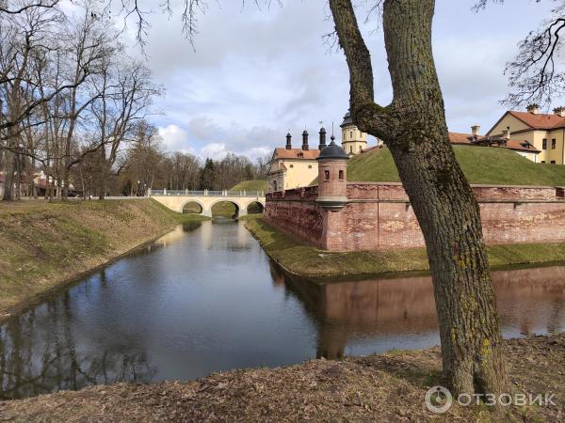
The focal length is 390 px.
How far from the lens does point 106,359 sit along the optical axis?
837 centimetres

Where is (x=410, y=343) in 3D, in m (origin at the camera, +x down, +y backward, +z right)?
(3.17, -9.25, 3.06)

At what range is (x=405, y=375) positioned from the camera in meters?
4.95

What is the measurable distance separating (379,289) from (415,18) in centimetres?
1207

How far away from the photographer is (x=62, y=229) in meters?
19.7

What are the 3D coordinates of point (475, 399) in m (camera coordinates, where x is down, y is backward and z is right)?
(1.95, -3.99, 1.99)

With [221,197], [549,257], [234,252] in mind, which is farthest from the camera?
[221,197]

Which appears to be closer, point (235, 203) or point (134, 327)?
point (134, 327)

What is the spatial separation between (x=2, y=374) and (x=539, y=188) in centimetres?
2500

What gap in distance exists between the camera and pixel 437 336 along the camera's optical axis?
31.8ft

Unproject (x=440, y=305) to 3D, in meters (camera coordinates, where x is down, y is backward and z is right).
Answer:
(1.01, -4.12, 1.69)

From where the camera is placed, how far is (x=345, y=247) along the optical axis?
18.8 m

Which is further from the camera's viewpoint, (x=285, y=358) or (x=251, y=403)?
(x=285, y=358)

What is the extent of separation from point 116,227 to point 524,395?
26.8 m

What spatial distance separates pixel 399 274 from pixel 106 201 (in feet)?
83.4

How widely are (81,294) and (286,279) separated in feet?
26.0

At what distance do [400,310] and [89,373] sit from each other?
8.71 meters

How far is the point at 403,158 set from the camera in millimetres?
4008

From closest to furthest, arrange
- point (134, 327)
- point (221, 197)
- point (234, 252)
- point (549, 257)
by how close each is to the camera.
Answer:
point (134, 327) < point (549, 257) < point (234, 252) < point (221, 197)

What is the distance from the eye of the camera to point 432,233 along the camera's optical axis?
13.1 feet

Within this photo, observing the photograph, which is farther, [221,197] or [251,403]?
[221,197]

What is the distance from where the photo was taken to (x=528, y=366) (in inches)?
211

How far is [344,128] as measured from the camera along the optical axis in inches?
2413
